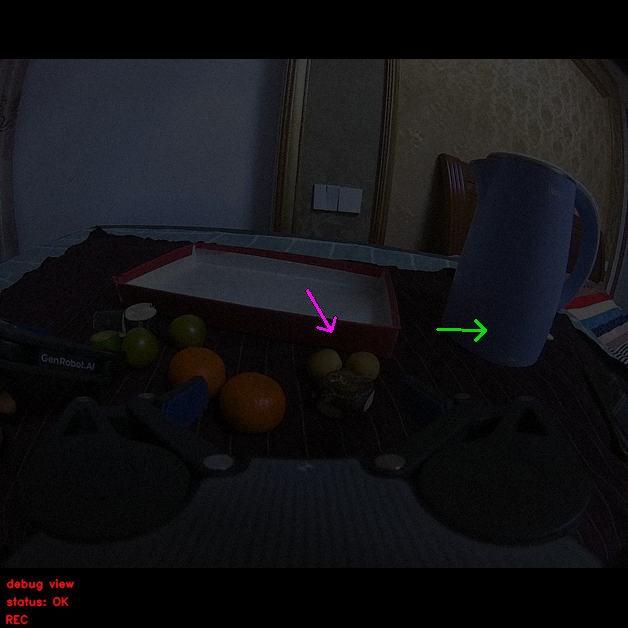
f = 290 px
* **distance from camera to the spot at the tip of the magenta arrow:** 0.263 metres
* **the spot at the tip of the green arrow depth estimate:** 0.276 metres
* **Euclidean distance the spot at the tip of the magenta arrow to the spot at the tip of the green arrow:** 0.173 metres
